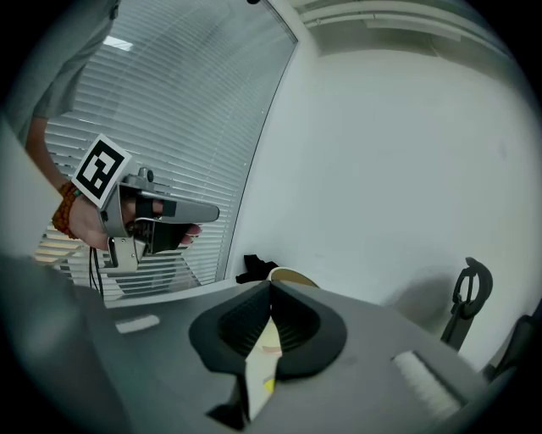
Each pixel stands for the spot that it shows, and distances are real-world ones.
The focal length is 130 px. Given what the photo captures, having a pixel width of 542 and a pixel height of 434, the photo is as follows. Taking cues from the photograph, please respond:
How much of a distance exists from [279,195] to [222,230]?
17.35 inches

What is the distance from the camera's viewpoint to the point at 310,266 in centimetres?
65.5

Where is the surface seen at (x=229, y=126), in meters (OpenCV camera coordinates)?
(-0.160, -0.340, 0.423)

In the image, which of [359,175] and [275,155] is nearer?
[359,175]

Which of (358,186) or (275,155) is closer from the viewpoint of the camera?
(358,186)

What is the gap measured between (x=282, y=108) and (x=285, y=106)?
0.122 feet

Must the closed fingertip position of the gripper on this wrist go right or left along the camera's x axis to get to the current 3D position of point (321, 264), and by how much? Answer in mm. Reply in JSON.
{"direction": "right", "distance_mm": 271}

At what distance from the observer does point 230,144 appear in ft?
1.478

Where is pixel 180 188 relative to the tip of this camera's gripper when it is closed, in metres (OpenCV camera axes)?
(-0.288, -0.139, 0.255)

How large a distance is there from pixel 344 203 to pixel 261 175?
22.41 inches

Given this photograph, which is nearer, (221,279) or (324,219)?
(221,279)

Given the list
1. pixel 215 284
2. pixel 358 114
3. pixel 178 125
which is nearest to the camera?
pixel 178 125

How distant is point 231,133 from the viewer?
43.7 centimetres

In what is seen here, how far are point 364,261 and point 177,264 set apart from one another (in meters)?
0.802

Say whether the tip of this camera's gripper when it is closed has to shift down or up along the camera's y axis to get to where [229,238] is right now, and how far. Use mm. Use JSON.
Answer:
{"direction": "down", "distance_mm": 54}

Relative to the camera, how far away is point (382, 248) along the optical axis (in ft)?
1.556

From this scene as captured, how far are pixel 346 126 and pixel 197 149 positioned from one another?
0.812 m

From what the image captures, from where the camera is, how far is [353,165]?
0.590m

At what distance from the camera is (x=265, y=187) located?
2.845ft

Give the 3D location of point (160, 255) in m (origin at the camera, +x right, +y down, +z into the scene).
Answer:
(-0.374, 0.137, 0.340)

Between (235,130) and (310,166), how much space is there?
0.476 m

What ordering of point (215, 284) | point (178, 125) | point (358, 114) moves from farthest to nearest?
point (358, 114)
point (215, 284)
point (178, 125)

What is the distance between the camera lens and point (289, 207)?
0.773 meters

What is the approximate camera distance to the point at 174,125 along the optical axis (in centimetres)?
28.4

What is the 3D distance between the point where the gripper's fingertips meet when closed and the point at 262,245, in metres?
0.752

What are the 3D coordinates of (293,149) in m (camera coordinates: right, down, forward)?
(0.150, -0.443, 0.805)

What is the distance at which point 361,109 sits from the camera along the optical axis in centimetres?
56.6
